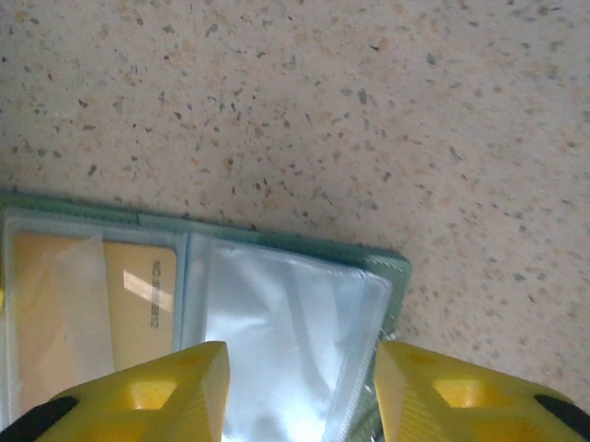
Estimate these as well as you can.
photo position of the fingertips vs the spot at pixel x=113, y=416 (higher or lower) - higher
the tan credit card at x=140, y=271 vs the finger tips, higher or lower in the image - higher
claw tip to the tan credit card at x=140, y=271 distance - 6.8 centimeters
